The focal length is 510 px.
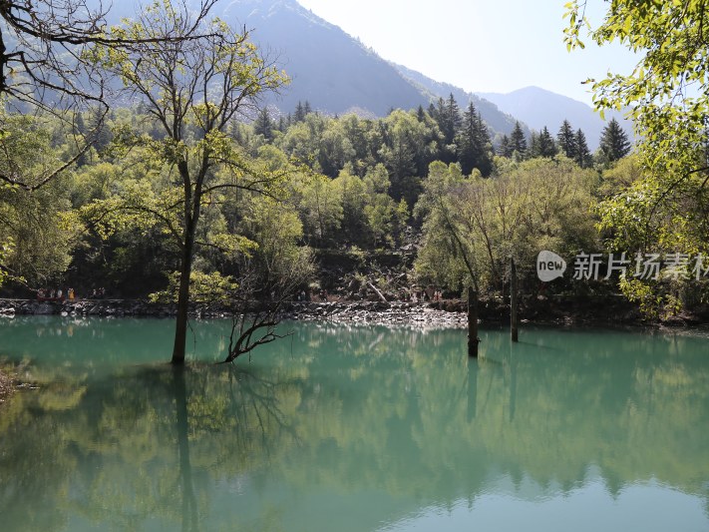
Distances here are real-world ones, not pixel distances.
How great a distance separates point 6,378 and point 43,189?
5632 millimetres

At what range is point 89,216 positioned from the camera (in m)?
14.1

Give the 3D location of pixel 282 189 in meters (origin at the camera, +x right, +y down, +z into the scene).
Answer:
(-2.14, -2.30, 15.22)

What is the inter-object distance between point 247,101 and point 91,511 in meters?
12.1

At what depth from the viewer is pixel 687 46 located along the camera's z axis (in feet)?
16.9

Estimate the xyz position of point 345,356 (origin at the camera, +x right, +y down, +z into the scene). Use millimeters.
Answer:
(-383, 3943, 22083)

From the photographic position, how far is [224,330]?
2987 centimetres

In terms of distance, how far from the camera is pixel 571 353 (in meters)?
22.9

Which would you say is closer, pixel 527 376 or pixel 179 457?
pixel 179 457

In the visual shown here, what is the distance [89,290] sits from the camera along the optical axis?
44934 millimetres

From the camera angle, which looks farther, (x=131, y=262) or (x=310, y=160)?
(x=131, y=262)

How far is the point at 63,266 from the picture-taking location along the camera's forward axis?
2978cm

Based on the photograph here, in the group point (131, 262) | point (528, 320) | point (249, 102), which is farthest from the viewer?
point (131, 262)

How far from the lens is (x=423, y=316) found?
36.8m

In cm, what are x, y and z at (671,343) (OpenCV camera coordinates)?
(1620, 397, 2579)

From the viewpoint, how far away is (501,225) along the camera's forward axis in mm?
33724

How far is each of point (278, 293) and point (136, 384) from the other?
26094 millimetres

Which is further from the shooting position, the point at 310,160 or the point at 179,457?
the point at 310,160

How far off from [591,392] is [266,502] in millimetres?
11996

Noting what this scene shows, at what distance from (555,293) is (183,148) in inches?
1151

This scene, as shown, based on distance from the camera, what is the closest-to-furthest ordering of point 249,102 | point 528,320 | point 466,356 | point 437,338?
point 249,102
point 466,356
point 437,338
point 528,320

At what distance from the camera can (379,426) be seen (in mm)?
11542

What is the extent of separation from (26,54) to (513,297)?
2261 centimetres
